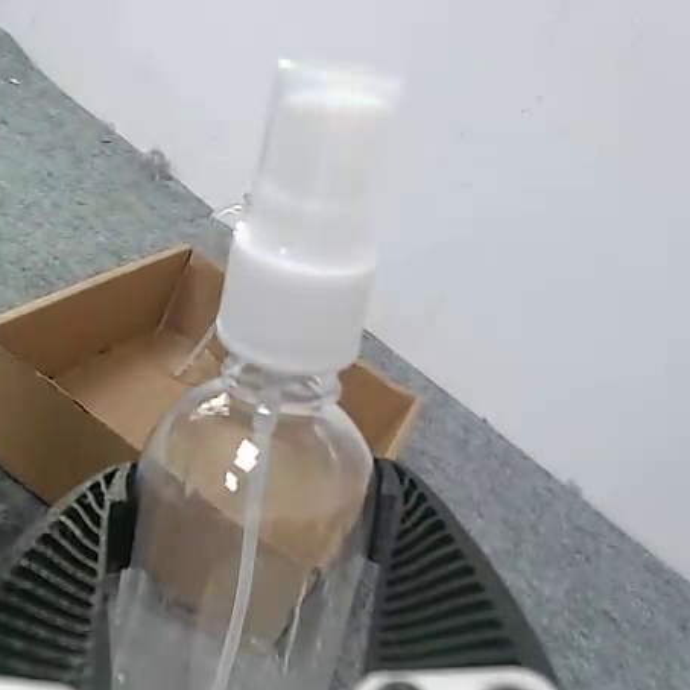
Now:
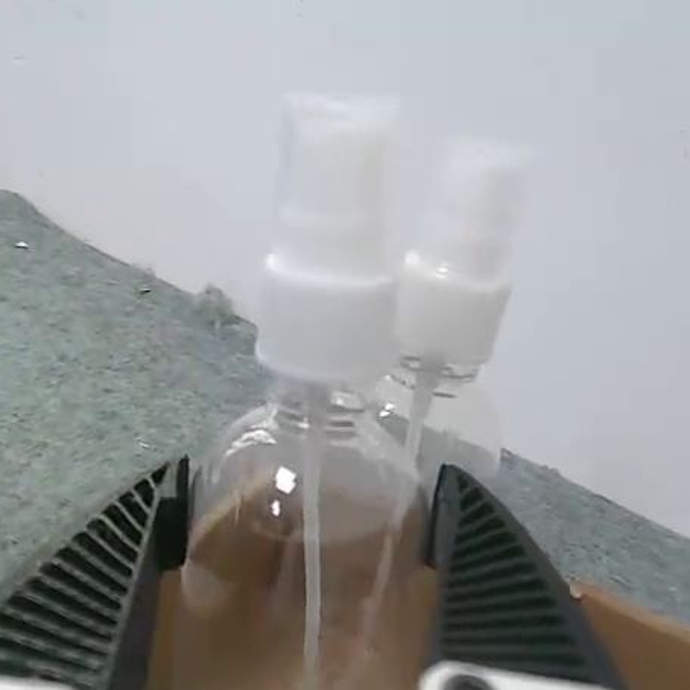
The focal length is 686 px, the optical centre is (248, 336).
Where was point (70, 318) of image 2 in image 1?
[52, 146]
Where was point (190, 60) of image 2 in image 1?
out of view
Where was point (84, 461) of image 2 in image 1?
[64, 234]
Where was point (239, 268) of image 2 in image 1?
[179, 140]
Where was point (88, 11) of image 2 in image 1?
out of view
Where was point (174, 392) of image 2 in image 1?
[122, 211]
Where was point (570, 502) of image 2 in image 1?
hidden
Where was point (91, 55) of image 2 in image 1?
out of view
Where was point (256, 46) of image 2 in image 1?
out of view
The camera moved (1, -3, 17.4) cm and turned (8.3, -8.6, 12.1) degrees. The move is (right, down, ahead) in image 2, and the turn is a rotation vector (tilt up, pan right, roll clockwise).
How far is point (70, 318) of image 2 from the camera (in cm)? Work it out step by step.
Same point in image 1: (52, 146)
Lens distortion: small
Without the rotation = (52, 146) rotated by (-8.3, 8.6, -12.1) degrees = (139, 285)
Shift in x = 139 − 70 = 69 px
Pixels from centre = 139 − 248 = -109 px
Depth = (focal length × move right − pixels from centre × move ahead) ÷ shift = (686 × 1 − (-109) × 17.4) ÷ 69 = (686 − (-1896.6)) ÷ 69 = 2582.6 ÷ 69 = 37.4 cm
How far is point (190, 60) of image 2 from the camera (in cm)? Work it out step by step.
Same point in image 1: out of view, so can't triangulate
Depth by eye ≈ 38.7 cm
